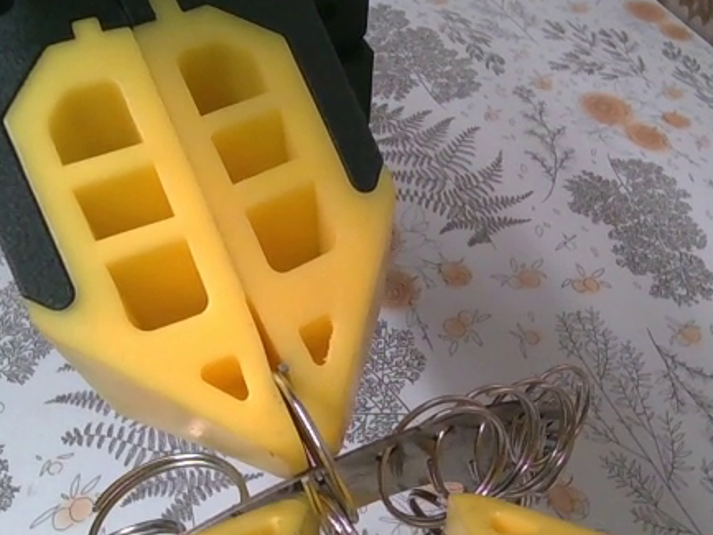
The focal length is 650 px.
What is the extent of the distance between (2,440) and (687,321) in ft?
1.193

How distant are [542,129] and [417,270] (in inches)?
6.94

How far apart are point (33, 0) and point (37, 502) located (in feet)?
0.823

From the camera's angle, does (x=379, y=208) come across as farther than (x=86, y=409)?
No

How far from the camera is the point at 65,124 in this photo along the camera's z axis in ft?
0.287

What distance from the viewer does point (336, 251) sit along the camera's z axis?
8.9 centimetres

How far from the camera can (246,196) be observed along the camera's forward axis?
0.088m

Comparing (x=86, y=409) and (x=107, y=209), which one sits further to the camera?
(x=86, y=409)

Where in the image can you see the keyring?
[341,488]

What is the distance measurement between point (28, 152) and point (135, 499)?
0.776 feet

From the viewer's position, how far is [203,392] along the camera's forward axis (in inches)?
3.18

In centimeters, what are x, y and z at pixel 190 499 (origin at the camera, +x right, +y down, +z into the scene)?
(-7.3, 10.3, 28.3)

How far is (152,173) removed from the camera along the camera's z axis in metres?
0.086

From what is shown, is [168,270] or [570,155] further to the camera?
[570,155]

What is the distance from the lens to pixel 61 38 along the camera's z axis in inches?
3.53

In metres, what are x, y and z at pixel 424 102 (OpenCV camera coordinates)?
(0.051, -0.124, 0.487)

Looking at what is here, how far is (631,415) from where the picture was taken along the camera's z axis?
1.057 ft

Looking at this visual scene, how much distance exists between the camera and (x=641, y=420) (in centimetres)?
32.0
